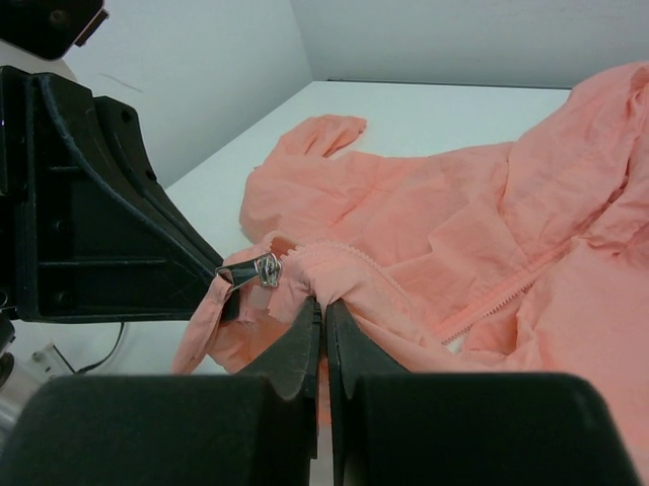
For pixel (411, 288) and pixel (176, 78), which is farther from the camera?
Pixel (176, 78) is further.
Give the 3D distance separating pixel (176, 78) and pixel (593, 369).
Looks like 78.7 cm.
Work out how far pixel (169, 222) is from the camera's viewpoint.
17.5 cm, roughly.
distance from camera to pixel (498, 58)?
It's about 68.7 cm away.
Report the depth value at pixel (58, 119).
15.8 cm or so.
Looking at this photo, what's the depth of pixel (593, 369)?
Estimated at 26.9 cm.
